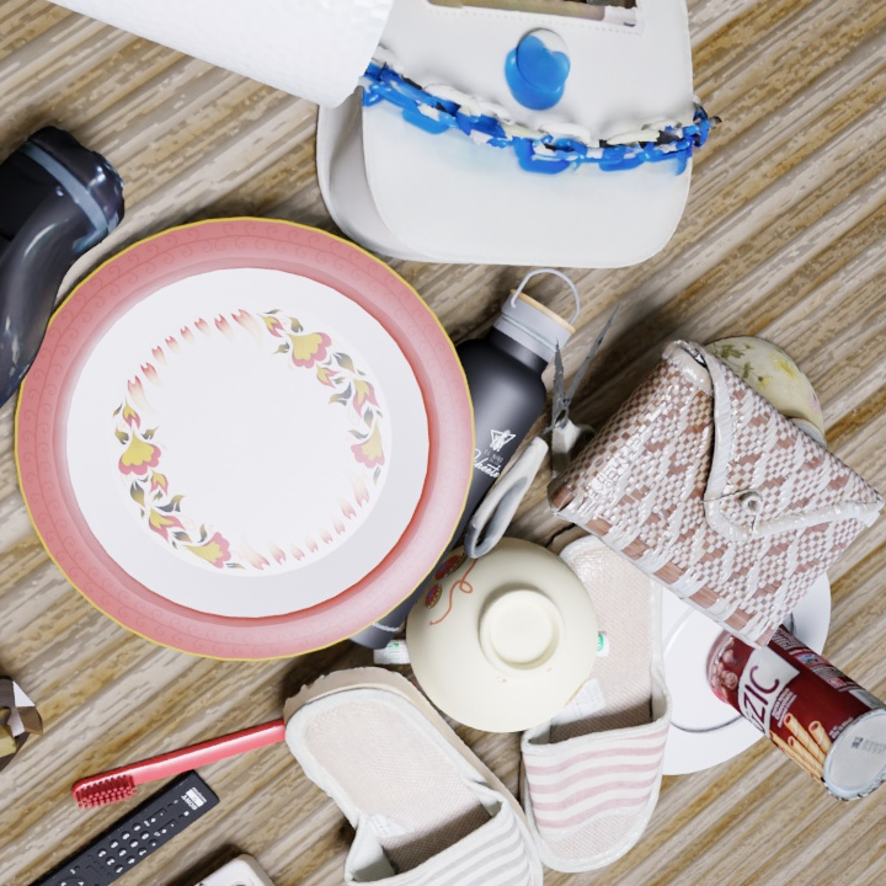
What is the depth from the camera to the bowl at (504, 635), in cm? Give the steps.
Edge pixels: (405, 638), (601, 638)
Physical size parallel to the image plane ≈ 11.4 cm
Apparent size = 601 − 405 = 196 px
Focal length ≈ 1130 px
Distance from the camera = focal length × physical size ÷ apparent size = 1130 × 11.4 ÷ 196 = 65.7 cm
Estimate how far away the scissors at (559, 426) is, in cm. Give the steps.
Edge pixels: (615, 308), (486, 553)
Physical size parallel to the image plane ≈ 15.7 cm
Apparent size = √((615 − 486)² + (553 − 308)²) = 277 px
Distance from the camera = focal length × physical size ÷ apparent size = 1130 × 15.7 ÷ 277 = 64.0 cm
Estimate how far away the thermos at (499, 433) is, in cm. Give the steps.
Edge pixels: (532, 270), (386, 644)
Physical size parallel to the image plane ≈ 22.6 cm
Apparent size = √((532 − 386)² + (644 − 270)²) = 401 px
Distance from the camera = focal length × physical size ÷ apparent size = 1130 × 22.6 ÷ 401 = 63.7 cm
